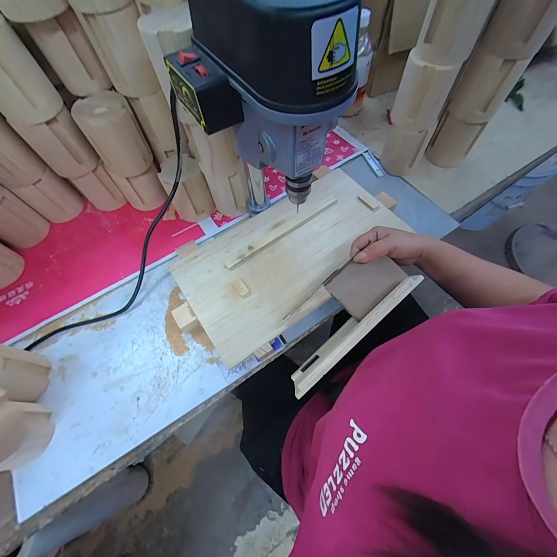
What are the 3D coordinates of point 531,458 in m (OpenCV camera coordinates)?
(0.118, 0.084, 0.125)

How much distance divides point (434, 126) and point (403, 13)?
0.638 ft

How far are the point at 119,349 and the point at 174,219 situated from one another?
270 millimetres

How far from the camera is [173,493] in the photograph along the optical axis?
0.903 meters

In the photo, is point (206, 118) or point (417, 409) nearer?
point (417, 409)

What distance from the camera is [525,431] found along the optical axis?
0.133 metres

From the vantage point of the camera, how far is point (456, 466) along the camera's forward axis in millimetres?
151

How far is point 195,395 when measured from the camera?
1.299 feet

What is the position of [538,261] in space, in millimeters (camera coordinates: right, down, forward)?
(1225, -80, 1267)

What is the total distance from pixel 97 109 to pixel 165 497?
1109mm

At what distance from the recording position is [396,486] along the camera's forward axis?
6.45 inches

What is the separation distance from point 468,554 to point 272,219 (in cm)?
45.8

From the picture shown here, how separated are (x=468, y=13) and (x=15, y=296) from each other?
86.0cm

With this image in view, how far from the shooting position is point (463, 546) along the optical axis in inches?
4.66

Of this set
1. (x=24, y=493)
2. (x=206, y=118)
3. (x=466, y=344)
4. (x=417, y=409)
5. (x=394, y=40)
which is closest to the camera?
(x=417, y=409)

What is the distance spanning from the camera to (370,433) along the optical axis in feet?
0.699

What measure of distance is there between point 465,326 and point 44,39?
613 mm

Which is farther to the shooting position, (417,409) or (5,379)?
(5,379)

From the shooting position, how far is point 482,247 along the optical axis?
4.400 feet

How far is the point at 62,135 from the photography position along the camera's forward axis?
42.3cm

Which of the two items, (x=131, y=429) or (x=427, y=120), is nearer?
(x=131, y=429)

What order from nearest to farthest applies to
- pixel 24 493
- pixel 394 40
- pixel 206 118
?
pixel 206 118 < pixel 24 493 < pixel 394 40

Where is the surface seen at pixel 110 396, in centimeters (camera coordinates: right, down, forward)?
(-24.9, 17.6, 39.9)
